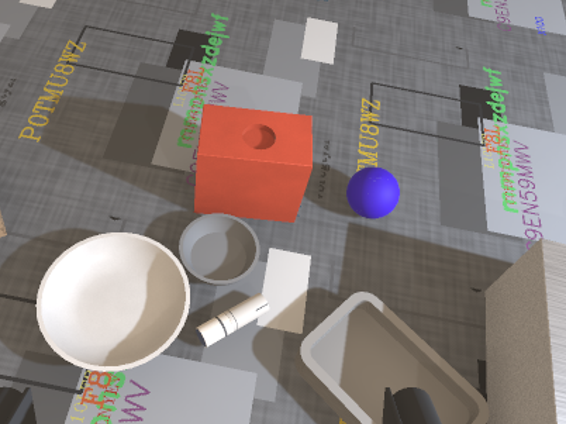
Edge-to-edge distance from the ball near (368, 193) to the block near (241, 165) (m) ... 0.037
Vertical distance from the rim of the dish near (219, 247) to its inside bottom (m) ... 0.013
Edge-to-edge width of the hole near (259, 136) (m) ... 0.023
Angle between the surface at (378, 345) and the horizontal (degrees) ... 0
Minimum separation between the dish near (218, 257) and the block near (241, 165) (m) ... 0.009
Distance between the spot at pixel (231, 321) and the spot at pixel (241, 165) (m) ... 0.103
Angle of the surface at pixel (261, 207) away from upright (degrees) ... 0
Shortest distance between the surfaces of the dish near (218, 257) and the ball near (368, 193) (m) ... 0.079
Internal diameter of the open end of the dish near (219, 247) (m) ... 0.051
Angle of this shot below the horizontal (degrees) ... 56
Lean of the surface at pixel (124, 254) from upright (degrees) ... 48
